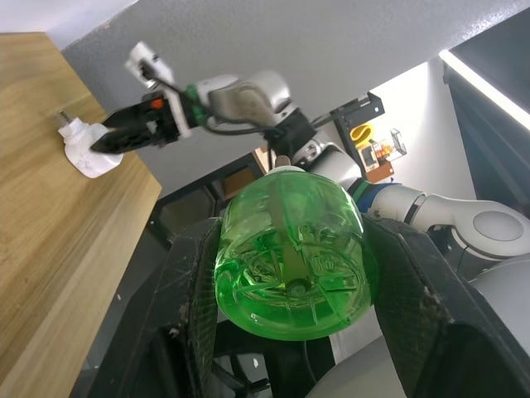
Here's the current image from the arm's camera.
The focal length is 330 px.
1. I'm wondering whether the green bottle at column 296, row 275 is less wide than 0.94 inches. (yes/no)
no
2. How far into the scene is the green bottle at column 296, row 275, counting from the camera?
roughly 3.4 inches
